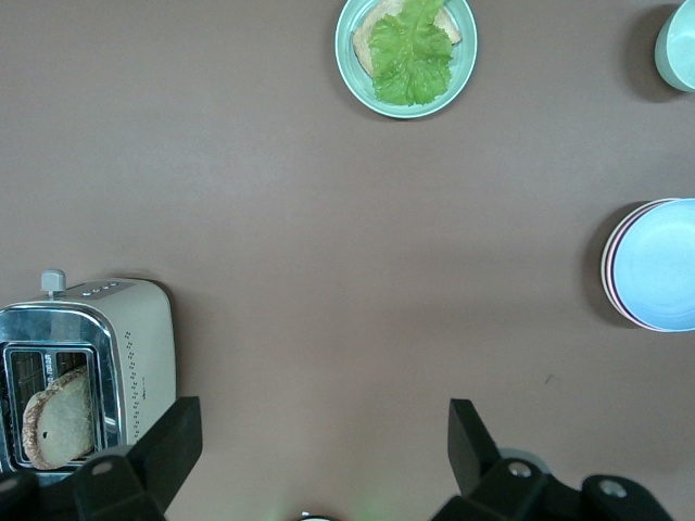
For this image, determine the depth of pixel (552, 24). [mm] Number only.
603
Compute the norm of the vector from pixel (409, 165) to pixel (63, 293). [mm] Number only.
497
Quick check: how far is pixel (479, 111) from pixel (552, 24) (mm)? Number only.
159
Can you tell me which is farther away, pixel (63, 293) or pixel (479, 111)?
pixel (479, 111)
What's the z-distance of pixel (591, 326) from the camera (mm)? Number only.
672
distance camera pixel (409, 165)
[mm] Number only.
629
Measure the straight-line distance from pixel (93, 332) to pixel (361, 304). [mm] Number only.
359
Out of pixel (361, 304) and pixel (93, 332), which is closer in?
pixel (93, 332)
